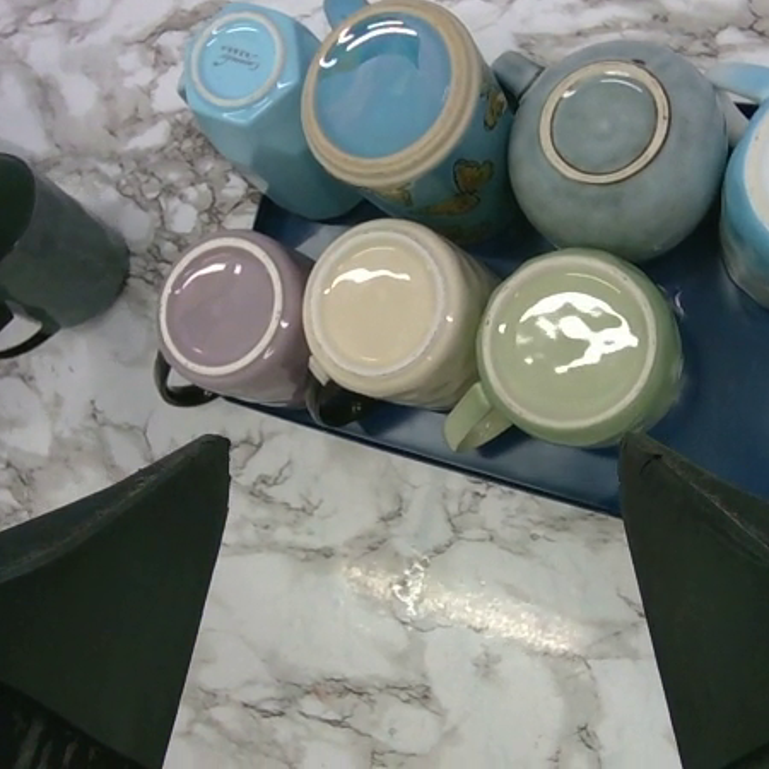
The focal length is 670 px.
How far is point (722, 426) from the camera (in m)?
0.330
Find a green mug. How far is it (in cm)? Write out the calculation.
Location: (578, 334)
Edge pixels: (477, 350), (681, 343)
Apparent size = sqrt((681 - 477)^2 + (350 - 343)^2) = 204 px
Actual size: about 8.4 cm
Distance from the camera = focal length * actual size / apparent size = 670 * 8.4 / 204 = 27.6 cm
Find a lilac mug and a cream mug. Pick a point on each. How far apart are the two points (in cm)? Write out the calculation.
Lilac mug: at (233, 340), depth: about 32.8 cm
Cream mug: at (397, 298), depth: about 30.5 cm
Gap in the image plane: about 8.4 cm
Depth gap = 32.8 - 30.5 = 2.3 cm
Total distance = sqrt(gap in the image plane^2 + depth gap^2) = sqrt(8.4^2 + 2.3^2) = 8.7 cm
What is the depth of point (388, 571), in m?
0.384
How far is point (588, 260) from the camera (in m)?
0.274
